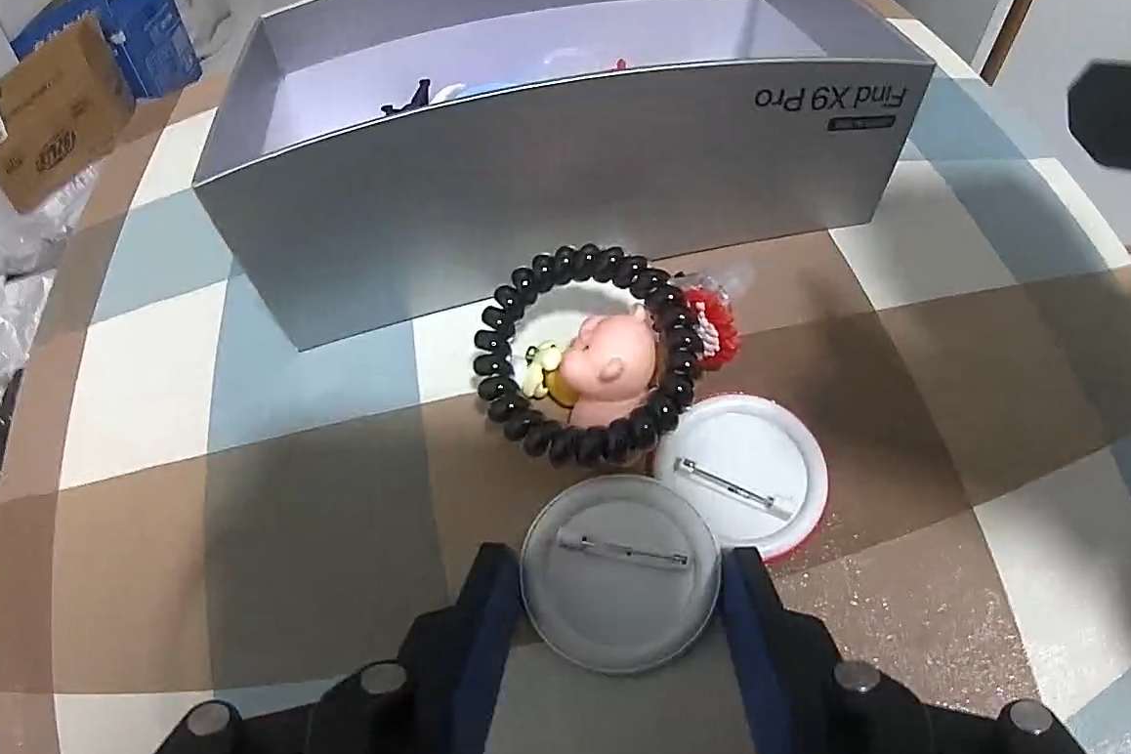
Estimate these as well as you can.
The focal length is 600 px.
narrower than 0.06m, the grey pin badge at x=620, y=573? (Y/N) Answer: Y.
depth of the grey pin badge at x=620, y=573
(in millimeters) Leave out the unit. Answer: 120
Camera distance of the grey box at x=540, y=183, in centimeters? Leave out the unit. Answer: 12.9
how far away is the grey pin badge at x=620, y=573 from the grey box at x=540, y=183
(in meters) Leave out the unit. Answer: 0.088
